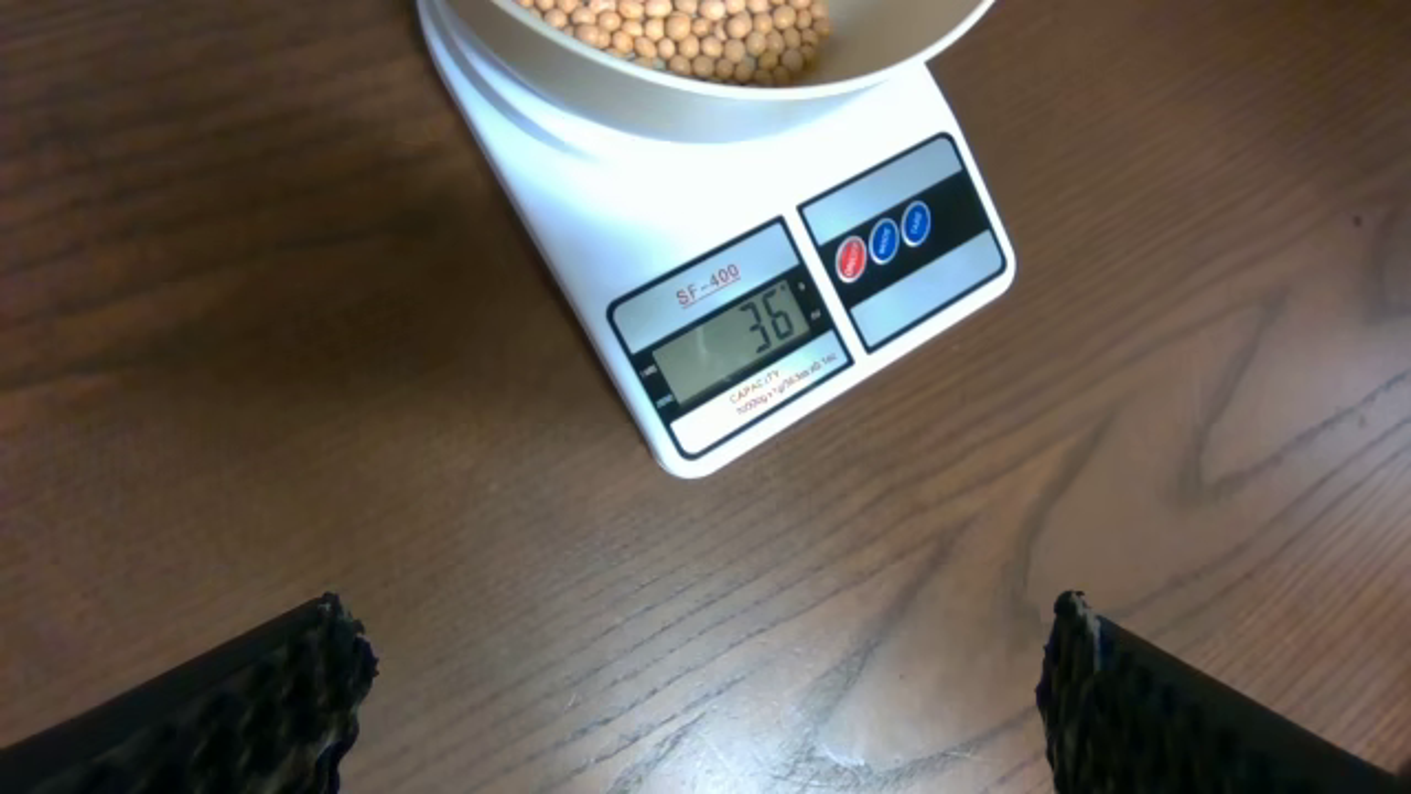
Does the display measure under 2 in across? yes
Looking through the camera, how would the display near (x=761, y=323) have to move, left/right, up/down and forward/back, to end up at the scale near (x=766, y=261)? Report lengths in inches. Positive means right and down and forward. [0.1, -0.8, 0.0]
